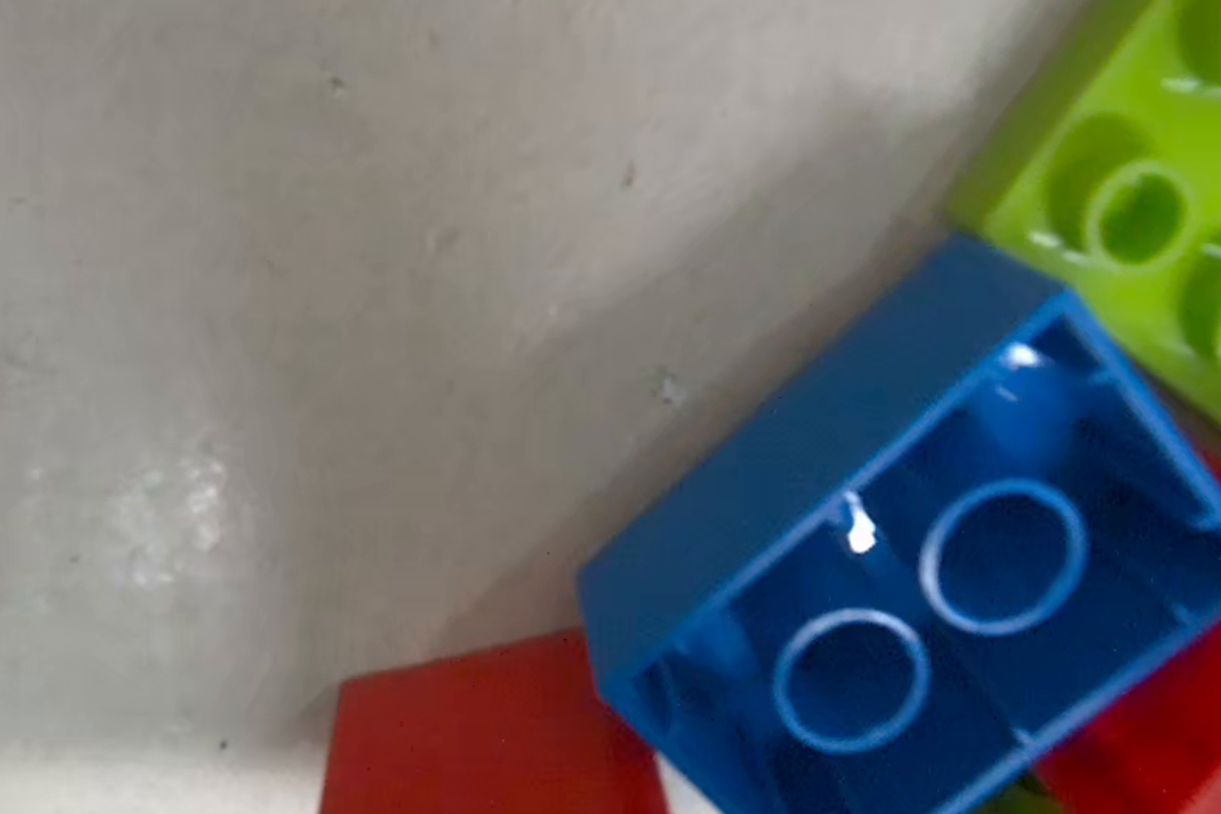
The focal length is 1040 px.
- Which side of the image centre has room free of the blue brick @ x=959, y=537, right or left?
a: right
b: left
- b
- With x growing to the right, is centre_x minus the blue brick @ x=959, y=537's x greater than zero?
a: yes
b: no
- b
